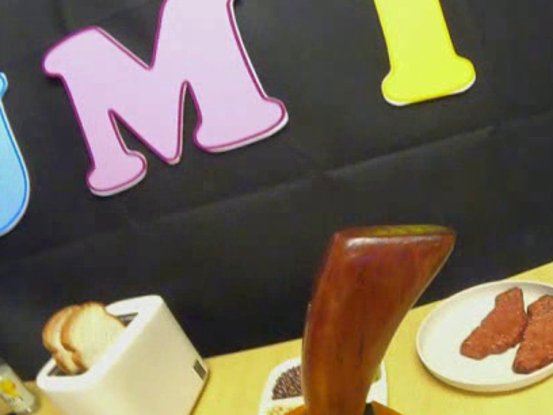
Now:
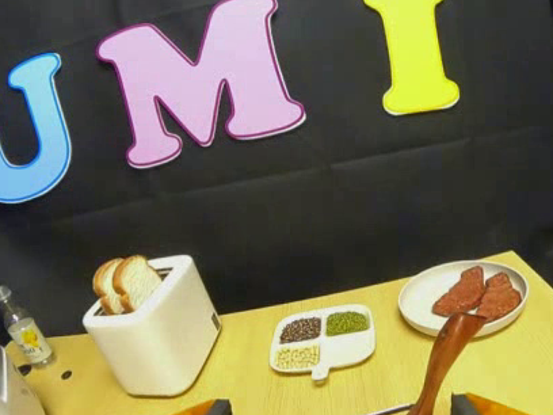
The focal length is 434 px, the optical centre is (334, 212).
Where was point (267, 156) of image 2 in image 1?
[250, 167]
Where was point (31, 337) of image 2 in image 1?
[9, 386]
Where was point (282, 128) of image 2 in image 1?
[261, 133]
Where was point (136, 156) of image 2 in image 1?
[97, 181]
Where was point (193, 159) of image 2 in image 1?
[161, 179]
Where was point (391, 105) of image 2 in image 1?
[392, 93]
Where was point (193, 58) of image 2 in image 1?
[147, 61]
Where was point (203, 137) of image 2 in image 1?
[170, 153]
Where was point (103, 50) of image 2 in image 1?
[49, 64]
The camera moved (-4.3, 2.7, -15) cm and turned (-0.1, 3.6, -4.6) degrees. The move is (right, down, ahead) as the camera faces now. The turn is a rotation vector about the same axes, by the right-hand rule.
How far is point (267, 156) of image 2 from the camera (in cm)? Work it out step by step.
Same point in image 1: (250, 167)
Lens distortion: too large to triangulate
Estimated depth ≈ 79.7 cm
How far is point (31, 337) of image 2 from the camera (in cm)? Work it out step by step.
Same point in image 1: (9, 386)
Lens distortion: too large to triangulate
Estimated depth ≈ 63.4 cm
